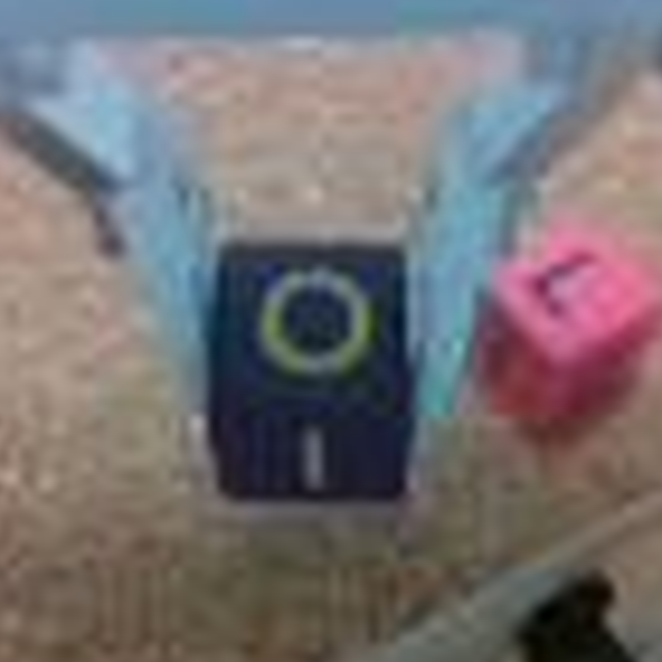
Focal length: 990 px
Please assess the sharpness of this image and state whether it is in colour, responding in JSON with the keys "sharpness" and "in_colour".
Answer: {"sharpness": "blurry", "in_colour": true}
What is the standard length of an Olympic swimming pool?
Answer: 50 metres
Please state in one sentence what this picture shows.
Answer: The picture shows a dark block marked with yellow-green characters between the light blue fingers of a gripper, with a pink lettered block to the right on a speckled brown surface.
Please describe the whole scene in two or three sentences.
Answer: Two light blue gripper fingers extend from the top of the view on either side of a dark navy or purple block bearing a yellow-green ring and a short stroke. A pink block with dark lettering rests to the right on a speckled brown surface. A pale edge and a black object are partly visible in the lower right corner.
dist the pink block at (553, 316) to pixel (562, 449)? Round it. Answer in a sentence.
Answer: The segment joining the pink block at (553, 316) and pixel (562, 449) has a length of 4 cm.
